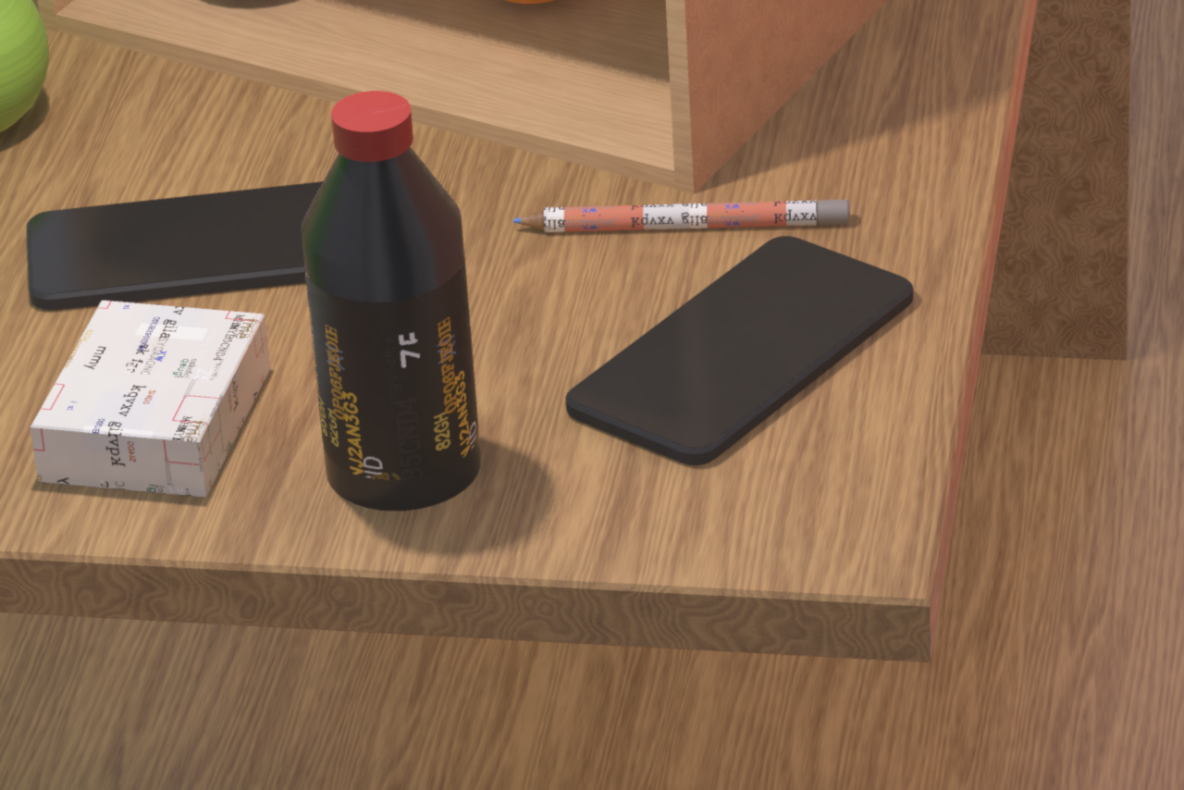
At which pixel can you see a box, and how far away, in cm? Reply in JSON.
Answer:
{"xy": [151, 399], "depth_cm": 187.5}

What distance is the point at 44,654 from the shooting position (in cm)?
281.0

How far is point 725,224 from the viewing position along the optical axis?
2.004m

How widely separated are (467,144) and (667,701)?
2.397 ft

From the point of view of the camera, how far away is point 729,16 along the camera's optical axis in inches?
79.54

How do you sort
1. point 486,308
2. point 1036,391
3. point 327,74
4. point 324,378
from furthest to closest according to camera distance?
point 1036,391
point 327,74
point 486,308
point 324,378

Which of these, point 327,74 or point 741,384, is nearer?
point 741,384

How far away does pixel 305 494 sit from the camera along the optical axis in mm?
1864

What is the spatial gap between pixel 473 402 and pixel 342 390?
5.5 cm

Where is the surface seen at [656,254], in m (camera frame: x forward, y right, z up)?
(1.995, 0.027, 0.059)

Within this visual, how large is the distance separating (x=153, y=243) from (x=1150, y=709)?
0.899 metres

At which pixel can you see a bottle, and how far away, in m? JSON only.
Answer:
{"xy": [389, 316], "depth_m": 1.801}

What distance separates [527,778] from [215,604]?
0.868 m

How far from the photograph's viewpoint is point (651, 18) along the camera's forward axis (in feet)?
7.024

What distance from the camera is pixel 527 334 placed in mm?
1950

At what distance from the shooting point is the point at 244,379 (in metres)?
1.903

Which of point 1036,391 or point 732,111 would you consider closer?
point 732,111

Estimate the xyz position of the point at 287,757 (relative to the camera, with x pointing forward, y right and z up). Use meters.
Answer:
(2.717, -0.174, -0.207)

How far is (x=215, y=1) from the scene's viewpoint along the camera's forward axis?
2.175m
